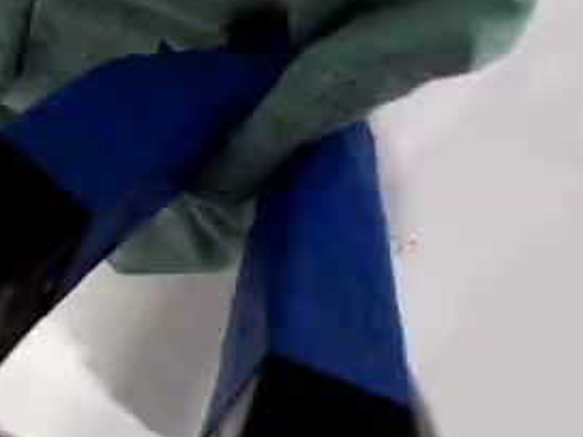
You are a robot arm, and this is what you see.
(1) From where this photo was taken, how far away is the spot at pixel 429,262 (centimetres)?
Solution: Approximately 20.7 cm
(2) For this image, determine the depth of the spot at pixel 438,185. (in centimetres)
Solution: Approximately 18.9 cm
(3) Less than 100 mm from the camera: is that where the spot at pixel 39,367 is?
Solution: No
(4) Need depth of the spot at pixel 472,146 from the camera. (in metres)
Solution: Approximately 0.180 m
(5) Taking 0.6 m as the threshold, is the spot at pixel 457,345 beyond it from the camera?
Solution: No
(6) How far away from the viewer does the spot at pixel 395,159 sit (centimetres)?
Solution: Approximately 18.5 cm
